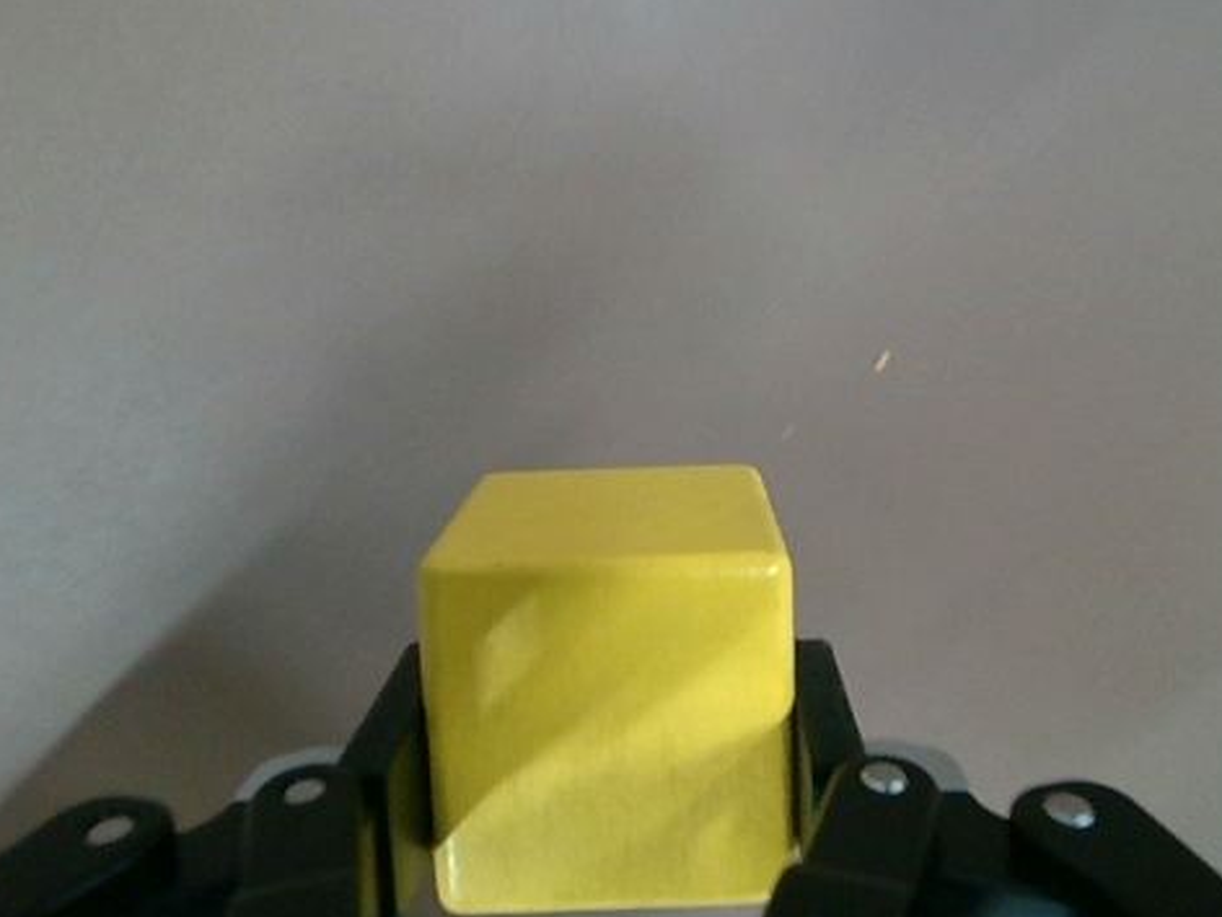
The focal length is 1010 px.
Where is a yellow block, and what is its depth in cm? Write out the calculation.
Position in the image: (607, 610)
Opposite edges: (425, 695), (789, 683)
Span in pixels = sqrt((789 - 425)**2 + (695 - 683)**2) = 364 px
Physical span ~ 5.0 cm
Depth = focal length * physical span / span in pixels = 1010 * 5.0 / 364 = 13.9 cm
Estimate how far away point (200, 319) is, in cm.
34.7
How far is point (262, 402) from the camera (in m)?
0.36
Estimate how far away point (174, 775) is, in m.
0.39
